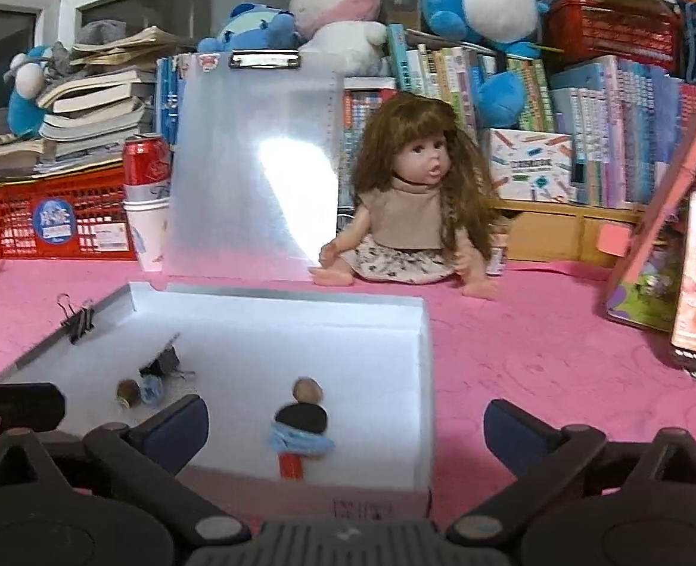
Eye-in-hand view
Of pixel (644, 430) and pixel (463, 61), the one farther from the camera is pixel (463, 61).
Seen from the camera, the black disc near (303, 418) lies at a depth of 0.272 m.
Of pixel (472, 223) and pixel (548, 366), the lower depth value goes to pixel (548, 366).
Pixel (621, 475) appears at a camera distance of 0.073 m.
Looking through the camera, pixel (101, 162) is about 0.562 m away.
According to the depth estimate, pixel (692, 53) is 0.510 m from the camera.
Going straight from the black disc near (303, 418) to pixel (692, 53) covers 0.816 m.
